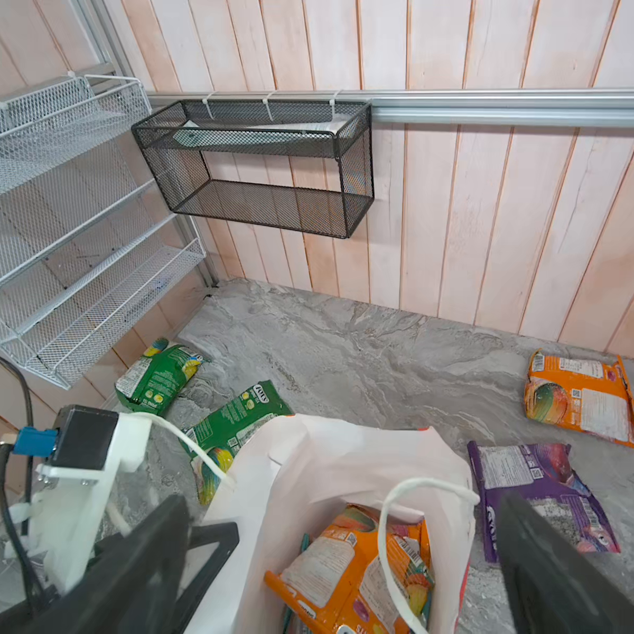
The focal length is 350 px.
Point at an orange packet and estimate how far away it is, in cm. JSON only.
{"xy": [578, 397], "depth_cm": 52.5}
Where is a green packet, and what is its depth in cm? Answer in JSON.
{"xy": [156, 377], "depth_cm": 64.2}
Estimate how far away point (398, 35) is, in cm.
45.3
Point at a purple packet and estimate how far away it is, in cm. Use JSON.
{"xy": [529, 469], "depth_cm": 46.4}
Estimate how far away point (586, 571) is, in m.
0.065
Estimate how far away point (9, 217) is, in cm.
51.9
